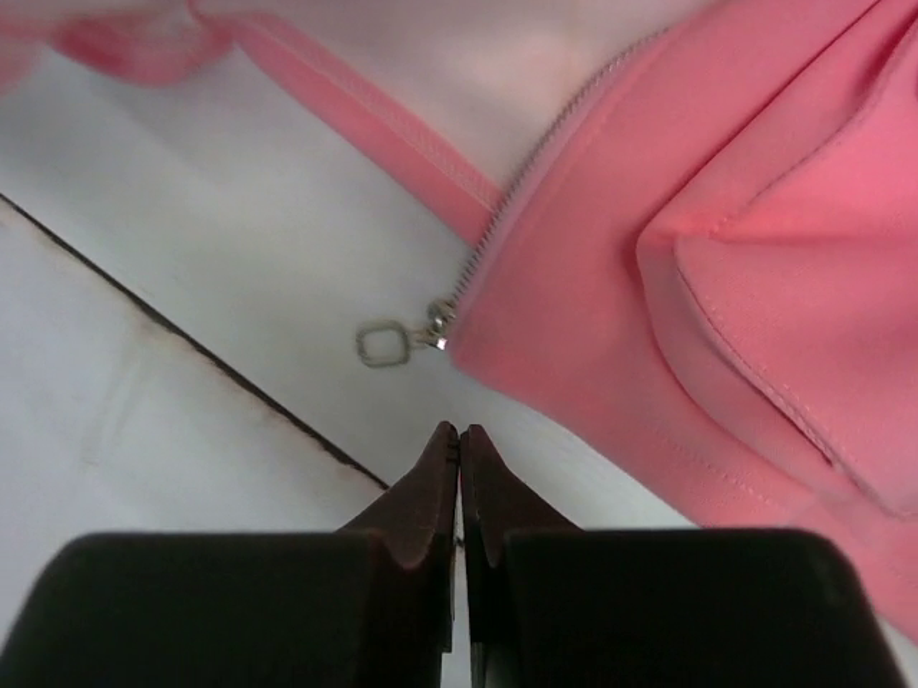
If the gripper were directly over the snap flap pocket near x=811, y=318 but should be over the zipper teeth near x=469, y=268, which way should it shift to correct the error, left or right?
[1] left
[2] right
1
After turning the printed photo 180 degrees, which side of the zipper teeth near x=469, y=268 is the snap flap pocket near x=811, y=318 on, right or left?
[1] right
[2] left
2
